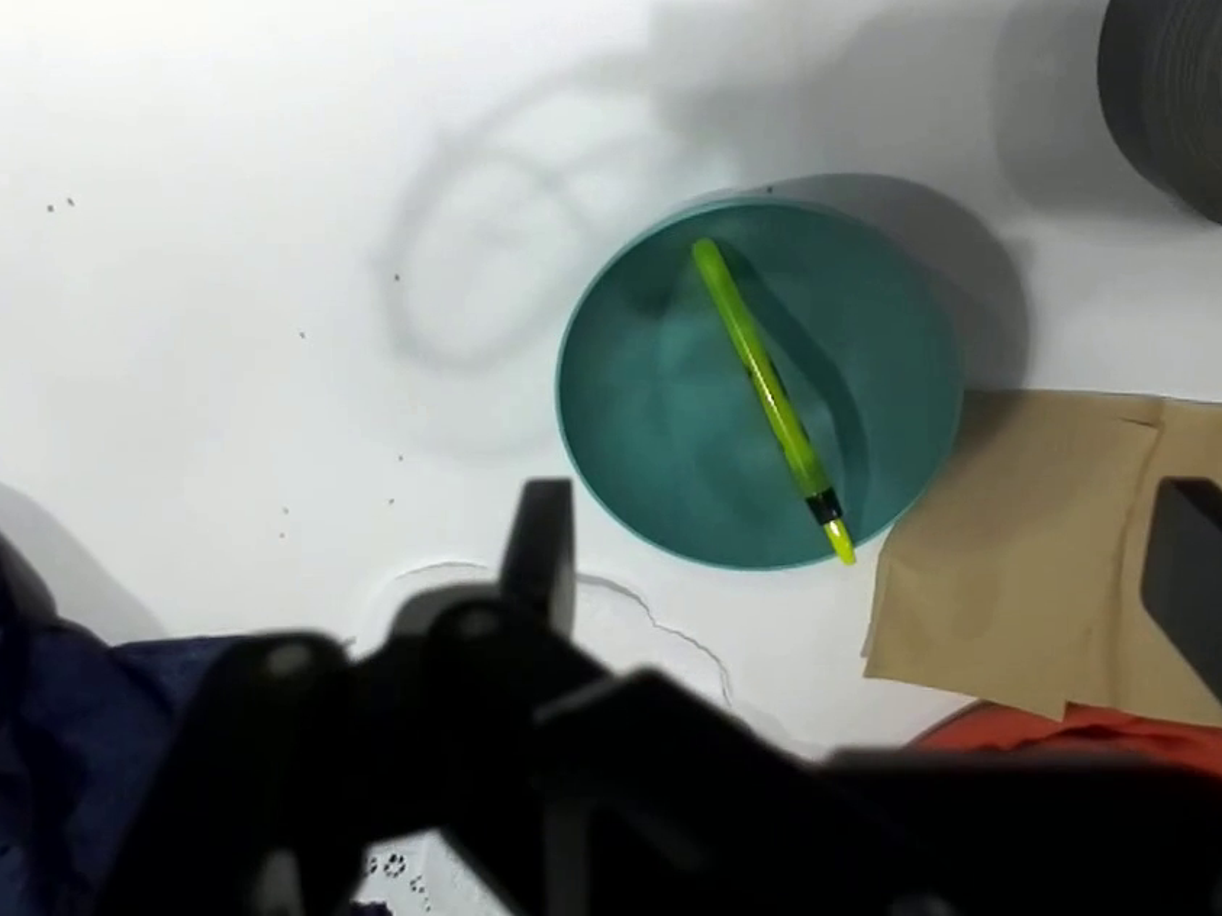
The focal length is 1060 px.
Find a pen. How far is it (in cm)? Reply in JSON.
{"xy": [764, 373], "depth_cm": 47.2}
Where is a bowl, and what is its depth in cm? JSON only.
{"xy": [650, 409], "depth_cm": 50.7}
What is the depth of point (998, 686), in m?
0.588
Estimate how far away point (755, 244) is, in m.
0.476
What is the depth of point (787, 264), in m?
0.482
